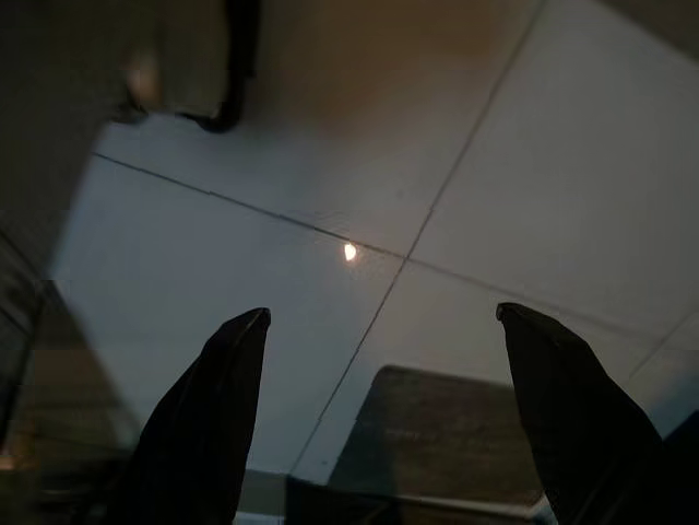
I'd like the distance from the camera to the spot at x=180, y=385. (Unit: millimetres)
around 77 millimetres
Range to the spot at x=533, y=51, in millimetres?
around 556 millimetres
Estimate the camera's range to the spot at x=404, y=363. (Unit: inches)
around 31.6 inches
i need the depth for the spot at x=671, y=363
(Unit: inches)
around 35.5 inches
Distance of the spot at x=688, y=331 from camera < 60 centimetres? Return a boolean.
false
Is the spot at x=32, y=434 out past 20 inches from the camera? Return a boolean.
true
